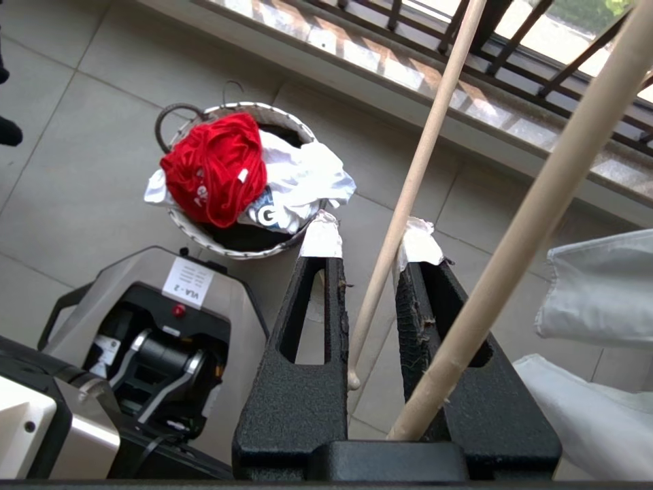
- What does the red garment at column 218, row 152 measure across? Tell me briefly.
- Something like 22.0 cm.
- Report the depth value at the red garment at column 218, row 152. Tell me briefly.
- Maybe 95.9 cm.
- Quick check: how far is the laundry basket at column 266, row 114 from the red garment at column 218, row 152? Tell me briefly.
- Straight line: 17.9 cm.
